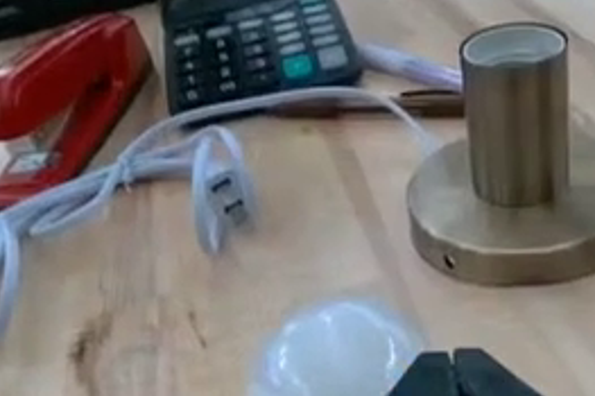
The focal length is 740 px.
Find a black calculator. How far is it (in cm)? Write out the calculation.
Pixel: (256, 30)
Endpoints: (163, 44), (339, 14)
Apparent span = sqrt((339 - 163)^2 + (44 - 14)^2) = 179 px
Real span ≈ 11.9 cm
Depth = focal length * real span / apparent span = 740 * 11.9 / 179 = 49.2 cm
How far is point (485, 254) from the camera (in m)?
0.283
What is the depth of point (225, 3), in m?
0.512
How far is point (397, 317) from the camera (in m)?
0.283
